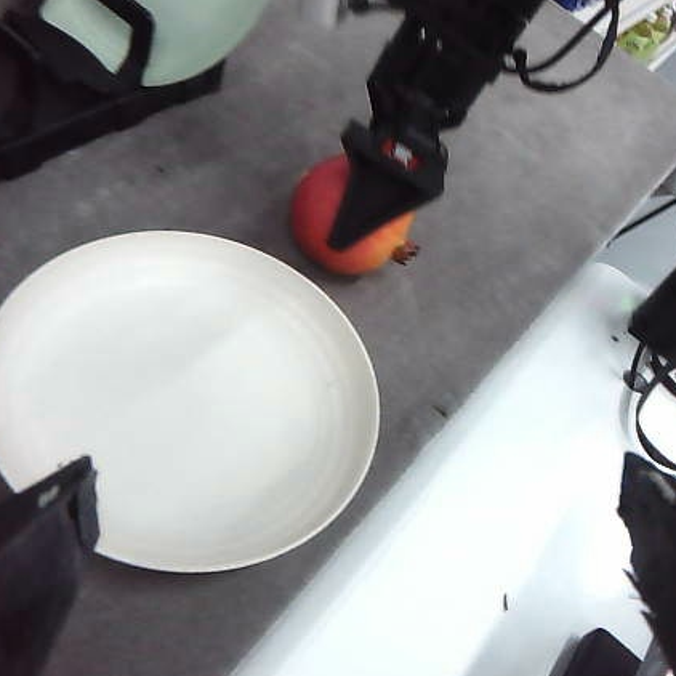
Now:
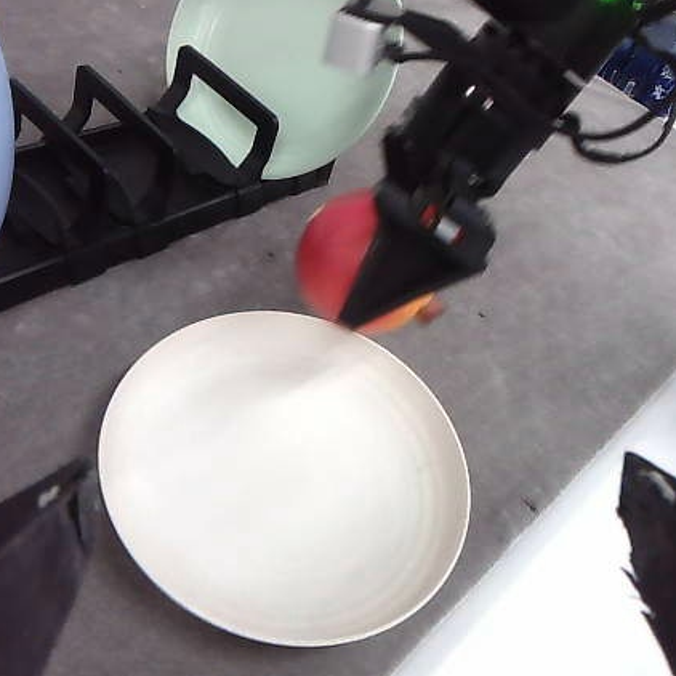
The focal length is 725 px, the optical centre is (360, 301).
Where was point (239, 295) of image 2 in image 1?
[127, 215]
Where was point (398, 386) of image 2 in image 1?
[302, 303]
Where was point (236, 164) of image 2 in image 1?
[112, 70]
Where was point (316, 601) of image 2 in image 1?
[225, 525]
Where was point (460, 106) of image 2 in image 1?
moved
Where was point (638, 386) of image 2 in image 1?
[544, 286]
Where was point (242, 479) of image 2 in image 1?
[141, 410]
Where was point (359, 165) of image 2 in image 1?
[254, 68]
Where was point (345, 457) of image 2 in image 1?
[250, 378]
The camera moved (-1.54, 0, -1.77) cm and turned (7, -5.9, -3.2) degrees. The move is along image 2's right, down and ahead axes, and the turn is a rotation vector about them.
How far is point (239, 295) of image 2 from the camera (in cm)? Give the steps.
Match in image 1: (127, 215)
Lens distortion: small
Without the rotation = (127, 215) rotated by (-7, 5.9, 3.2) degrees = (211, 295)
Parallax in x = 211 - 239 = -28 px
Pixels from centre = 211 - 360 = -149 px
Depth = (focal length * move right - pixels from centre * move ahead) / parallax = (725 * (-1.54) - (-149) * (-1.77)) / (-28) = (-1116.5 - 263.73) / (-28) = -1380.23 / (-28) = 49.3 cm
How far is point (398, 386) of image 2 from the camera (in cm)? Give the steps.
Match in image 1: (302, 303)
Lens distortion: small
Without the rotation = (302, 303) rotated by (-7, 5.9, 3.2) degrees = (374, 391)
Parallax in x = 374 - 398 = -24 px
Pixels from centre = 374 - 360 = 14 px
Depth = (focal length * move right - pixels from centre * move ahead) / parallax = (725 * (-1.54) - 14 * (-1.77)) / (-24) = (-1116.5 - (-24.78)) / (-24) = -1091.72 / (-24) = 45.5 cm
